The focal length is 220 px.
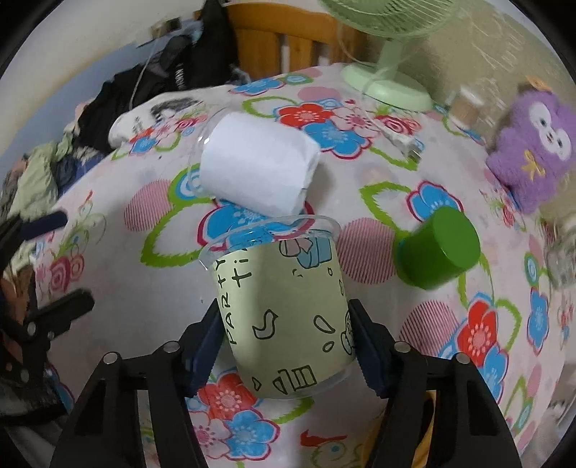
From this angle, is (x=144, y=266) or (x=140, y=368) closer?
(x=140, y=368)

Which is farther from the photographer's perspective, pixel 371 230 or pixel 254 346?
pixel 371 230

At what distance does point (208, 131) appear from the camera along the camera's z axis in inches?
8.63

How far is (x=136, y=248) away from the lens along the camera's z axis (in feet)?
0.52

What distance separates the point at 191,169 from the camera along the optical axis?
7.64 inches

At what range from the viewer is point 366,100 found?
259mm

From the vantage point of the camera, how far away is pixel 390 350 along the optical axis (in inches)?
2.82

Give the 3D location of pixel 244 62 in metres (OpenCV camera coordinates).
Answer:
(-0.162, -0.717, 0.627)

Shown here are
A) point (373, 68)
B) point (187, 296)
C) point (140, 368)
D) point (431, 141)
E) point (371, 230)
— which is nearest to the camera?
point (140, 368)

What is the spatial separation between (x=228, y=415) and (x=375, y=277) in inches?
5.55

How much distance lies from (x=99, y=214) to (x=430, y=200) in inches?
13.51

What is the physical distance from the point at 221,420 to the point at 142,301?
10.5 cm

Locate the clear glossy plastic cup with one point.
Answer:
(288, 317)

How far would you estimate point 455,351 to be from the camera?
0.405 ft

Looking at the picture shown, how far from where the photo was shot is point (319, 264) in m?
0.09

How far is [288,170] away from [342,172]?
0.09 meters

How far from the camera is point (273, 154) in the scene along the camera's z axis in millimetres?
122

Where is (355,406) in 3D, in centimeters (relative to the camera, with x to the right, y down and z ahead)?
(4.6, 10.6, 11.3)
